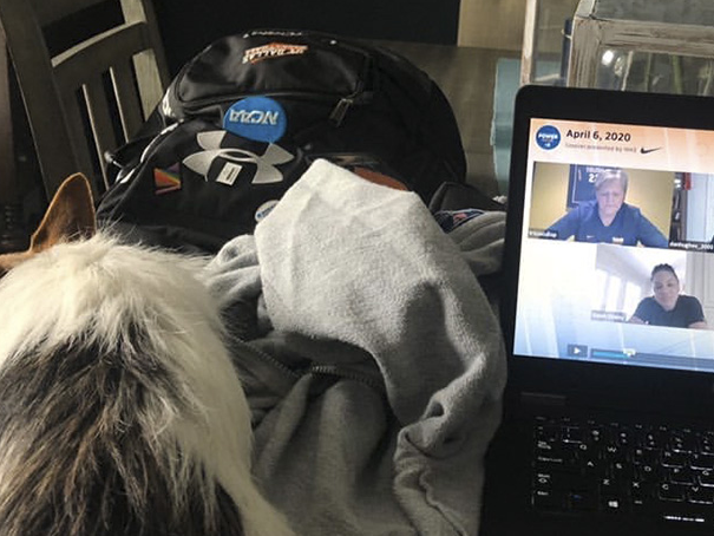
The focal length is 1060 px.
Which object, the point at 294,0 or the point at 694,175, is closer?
the point at 694,175

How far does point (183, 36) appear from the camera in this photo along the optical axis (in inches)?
137

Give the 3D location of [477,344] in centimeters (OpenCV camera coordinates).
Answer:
(8, 5, 73)

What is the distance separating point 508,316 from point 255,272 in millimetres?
203

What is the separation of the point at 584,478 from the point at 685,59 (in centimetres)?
46

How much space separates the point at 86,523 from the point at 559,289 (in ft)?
1.38

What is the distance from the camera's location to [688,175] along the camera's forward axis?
0.78 m

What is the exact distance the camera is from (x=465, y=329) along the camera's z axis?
2.39ft

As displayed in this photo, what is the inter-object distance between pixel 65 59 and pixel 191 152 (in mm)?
322

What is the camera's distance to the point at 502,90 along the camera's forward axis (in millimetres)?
1819

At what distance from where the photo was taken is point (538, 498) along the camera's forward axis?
71cm

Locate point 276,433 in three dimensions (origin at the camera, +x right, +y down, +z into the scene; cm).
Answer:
(-5, 11, 72)

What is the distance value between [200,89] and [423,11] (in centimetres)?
212

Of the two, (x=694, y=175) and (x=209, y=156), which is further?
(x=209, y=156)

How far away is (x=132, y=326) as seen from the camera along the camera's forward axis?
606mm

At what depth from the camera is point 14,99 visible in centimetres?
246

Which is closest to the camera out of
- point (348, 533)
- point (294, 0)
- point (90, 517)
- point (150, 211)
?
point (90, 517)

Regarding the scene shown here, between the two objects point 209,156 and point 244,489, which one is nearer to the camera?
point 244,489

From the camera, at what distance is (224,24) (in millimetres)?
3451

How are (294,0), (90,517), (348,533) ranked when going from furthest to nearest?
(294,0) → (348,533) → (90,517)

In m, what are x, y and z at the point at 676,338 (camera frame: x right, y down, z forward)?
(0.24, 0.05, 0.79)

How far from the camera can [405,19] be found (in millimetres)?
3359

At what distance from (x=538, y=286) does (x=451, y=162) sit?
1.94 feet
